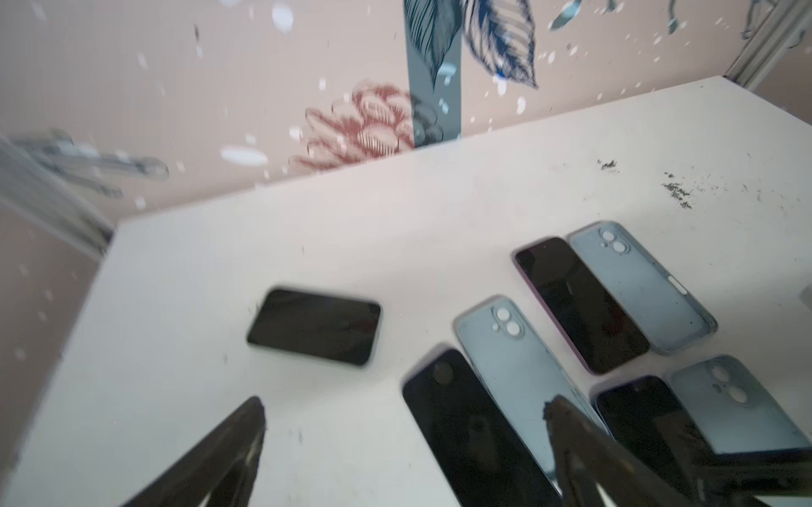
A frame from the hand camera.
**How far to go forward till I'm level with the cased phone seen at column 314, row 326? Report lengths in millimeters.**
The approach-axis offset between the TCP and the cased phone seen at column 314, row 326 is 191 millimeters.

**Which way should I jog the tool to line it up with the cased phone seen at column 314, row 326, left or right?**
From the hand's current position, the cased phone seen at column 314, row 326 is to the left.

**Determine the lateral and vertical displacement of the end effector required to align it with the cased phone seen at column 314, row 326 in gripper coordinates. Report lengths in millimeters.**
Aligning the claw with the cased phone seen at column 314, row 326 in the gripper frame takes 103 millimeters left and 134 millimeters down.

